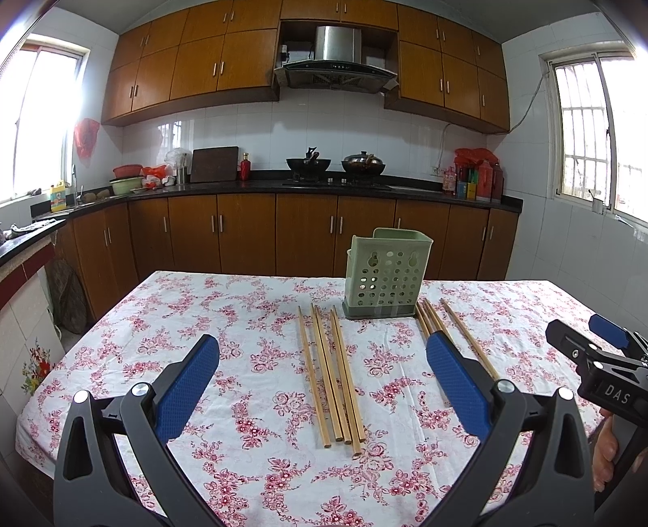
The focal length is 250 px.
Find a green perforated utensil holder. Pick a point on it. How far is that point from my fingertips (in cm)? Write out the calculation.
Where the fingertips would meet: pixel (322, 328), depth ≈ 13.1 cm
Green perforated utensil holder: pixel (385, 266), depth ≈ 37.1 cm
Ahead = object depth - fingertip depth = 37.1 - 13.1 = 24.0 cm
Right of the fingertips ≈ 9.5 cm
Down from the fingertips ≈ -3.1 cm
Straight-line distance = sqrt(ahead^2 + right^2 + down^2) = sqrt(24.0^2 + 9.5^2 + (-3.1)^2) = 26.0 cm
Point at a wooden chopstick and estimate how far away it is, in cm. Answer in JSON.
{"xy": [302, 328], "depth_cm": 36.5}
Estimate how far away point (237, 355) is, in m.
0.298
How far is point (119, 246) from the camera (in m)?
1.274
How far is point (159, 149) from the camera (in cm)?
172.1
